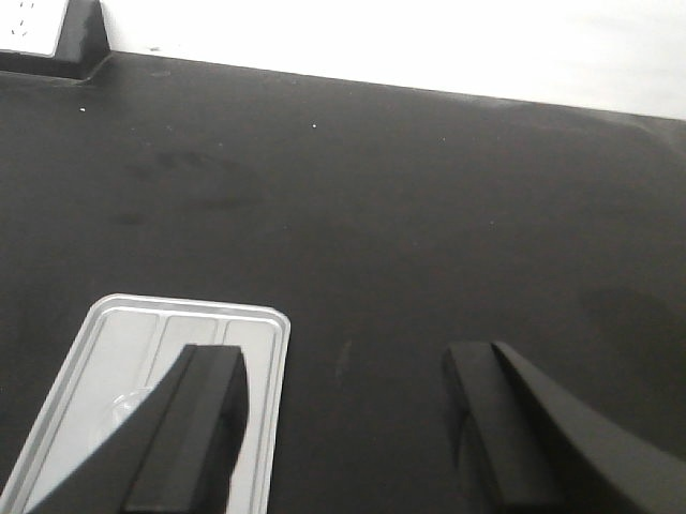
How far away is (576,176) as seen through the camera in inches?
24.35

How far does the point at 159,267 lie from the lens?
44.0 centimetres

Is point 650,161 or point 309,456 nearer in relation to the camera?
point 309,456

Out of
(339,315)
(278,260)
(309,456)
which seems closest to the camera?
(309,456)

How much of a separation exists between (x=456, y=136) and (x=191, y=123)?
1.034ft

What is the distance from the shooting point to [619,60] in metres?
0.703

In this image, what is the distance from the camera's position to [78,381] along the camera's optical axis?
1.157 ft

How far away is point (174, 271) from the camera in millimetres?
438

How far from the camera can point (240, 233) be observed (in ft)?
1.575

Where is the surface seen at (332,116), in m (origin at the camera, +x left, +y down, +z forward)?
(0.012, -0.153, 0.655)

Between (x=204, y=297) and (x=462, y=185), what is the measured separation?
305 millimetres

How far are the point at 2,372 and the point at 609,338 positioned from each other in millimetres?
455

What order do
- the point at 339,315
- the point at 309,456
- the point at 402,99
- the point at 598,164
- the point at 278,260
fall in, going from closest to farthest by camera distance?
the point at 309,456, the point at 339,315, the point at 278,260, the point at 598,164, the point at 402,99

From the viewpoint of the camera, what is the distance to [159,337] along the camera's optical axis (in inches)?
15.18

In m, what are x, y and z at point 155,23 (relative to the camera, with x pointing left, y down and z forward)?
(0.239, -0.279, 0.684)

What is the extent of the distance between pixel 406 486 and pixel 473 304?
17.0 centimetres

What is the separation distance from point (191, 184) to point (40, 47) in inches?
11.22

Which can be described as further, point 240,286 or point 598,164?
point 598,164

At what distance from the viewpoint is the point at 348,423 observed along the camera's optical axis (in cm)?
35.6

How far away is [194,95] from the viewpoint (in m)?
0.651

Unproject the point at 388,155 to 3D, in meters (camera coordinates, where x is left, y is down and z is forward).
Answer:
(-0.052, -0.096, 0.604)

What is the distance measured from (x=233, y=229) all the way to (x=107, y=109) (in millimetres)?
247

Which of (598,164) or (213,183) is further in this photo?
(598,164)
